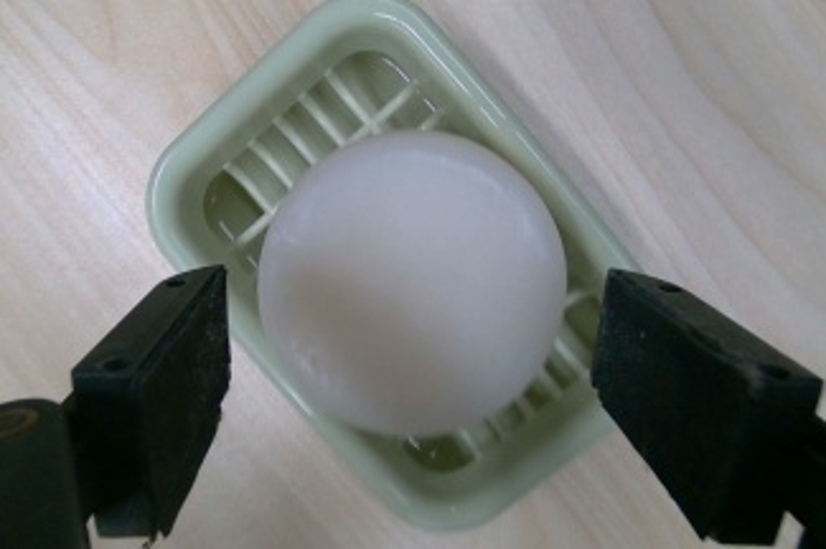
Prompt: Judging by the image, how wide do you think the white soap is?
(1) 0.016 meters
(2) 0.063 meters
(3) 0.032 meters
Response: (2)

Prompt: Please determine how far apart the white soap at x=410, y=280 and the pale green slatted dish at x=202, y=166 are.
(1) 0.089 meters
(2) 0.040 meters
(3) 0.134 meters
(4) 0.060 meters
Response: (4)

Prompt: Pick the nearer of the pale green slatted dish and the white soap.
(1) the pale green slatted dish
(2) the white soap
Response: (2)

